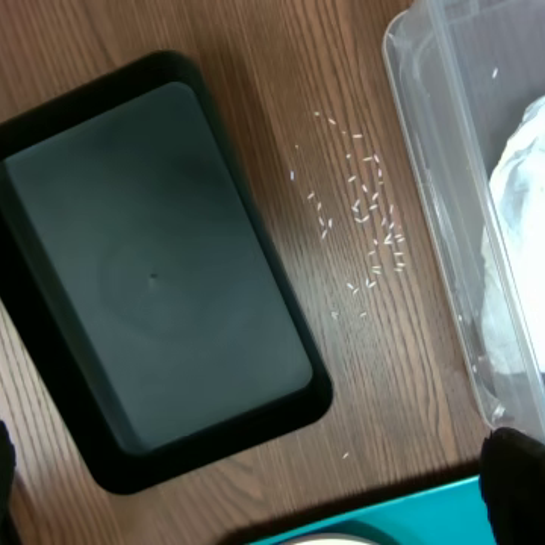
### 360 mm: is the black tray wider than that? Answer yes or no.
No

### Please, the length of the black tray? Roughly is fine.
287 mm

